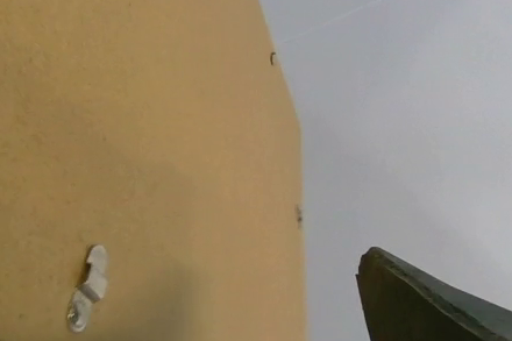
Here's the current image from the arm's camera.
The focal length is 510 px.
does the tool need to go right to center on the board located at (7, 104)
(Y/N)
N
